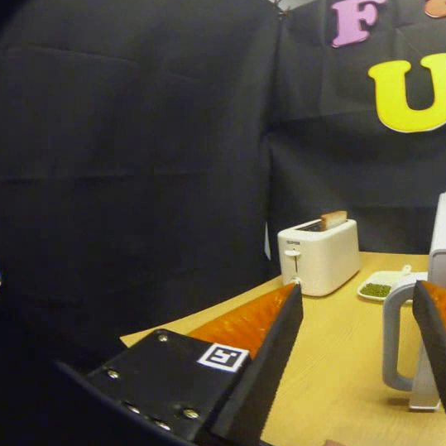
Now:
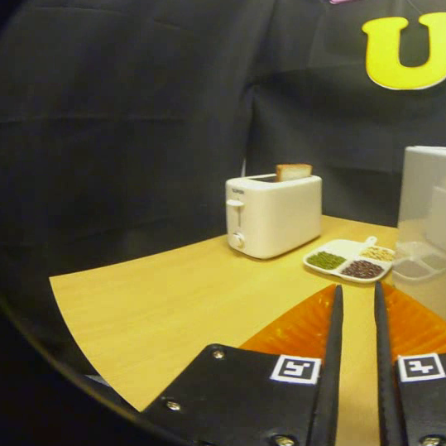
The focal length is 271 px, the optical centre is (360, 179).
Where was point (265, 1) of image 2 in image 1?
[266, 44]
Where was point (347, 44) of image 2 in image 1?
[355, 88]
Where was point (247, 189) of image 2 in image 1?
[302, 240]
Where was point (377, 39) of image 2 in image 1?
[384, 84]
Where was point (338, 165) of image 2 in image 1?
[360, 205]
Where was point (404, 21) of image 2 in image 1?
[407, 65]
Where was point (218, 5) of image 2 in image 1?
[224, 53]
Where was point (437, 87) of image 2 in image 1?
[444, 126]
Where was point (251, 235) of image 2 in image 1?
[310, 278]
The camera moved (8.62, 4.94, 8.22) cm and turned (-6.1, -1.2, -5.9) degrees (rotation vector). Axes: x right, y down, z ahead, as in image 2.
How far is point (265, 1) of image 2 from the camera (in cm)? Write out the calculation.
In image 1: (266, 44)
Lens distortion: too large to triangulate
Depth by eye: about 82.7 cm
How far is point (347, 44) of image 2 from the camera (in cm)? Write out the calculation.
In image 1: (355, 88)
Lens distortion: too large to triangulate
Depth by eye: about 79.8 cm
